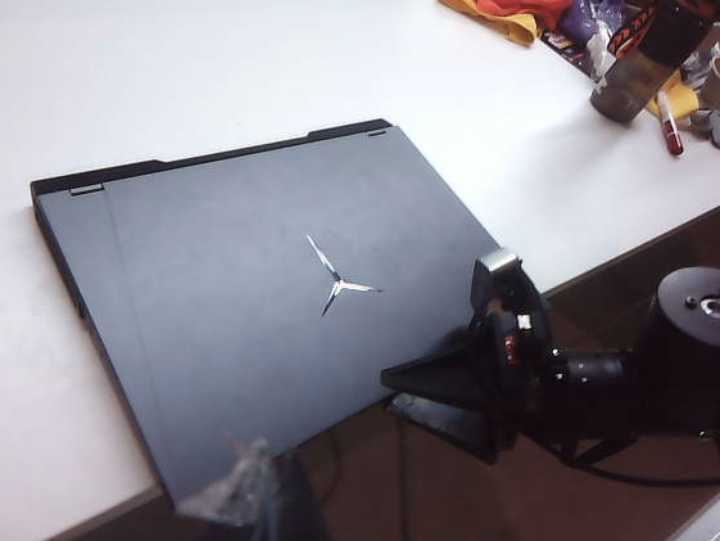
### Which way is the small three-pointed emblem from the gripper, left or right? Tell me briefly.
The small three-pointed emblem? right.

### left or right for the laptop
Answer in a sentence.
The answer is left.

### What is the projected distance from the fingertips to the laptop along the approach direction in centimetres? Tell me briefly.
Looks like 30.3cm.

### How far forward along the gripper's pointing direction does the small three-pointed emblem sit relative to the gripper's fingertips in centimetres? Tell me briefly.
Something like 32.8cm.

